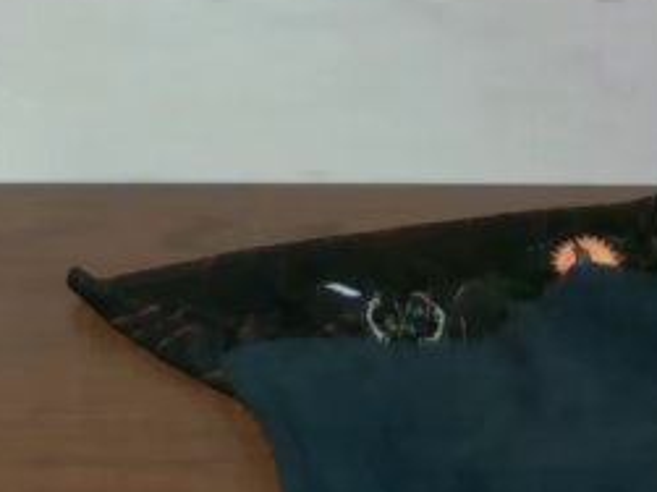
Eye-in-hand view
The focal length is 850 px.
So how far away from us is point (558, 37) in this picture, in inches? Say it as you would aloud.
twenty-four inches
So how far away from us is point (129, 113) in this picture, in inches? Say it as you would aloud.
twenty-two inches
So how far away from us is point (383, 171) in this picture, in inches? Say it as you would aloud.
twenty-five inches
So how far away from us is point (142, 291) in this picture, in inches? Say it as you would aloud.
eighteen inches
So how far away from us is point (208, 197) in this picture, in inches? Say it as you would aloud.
twenty-three inches
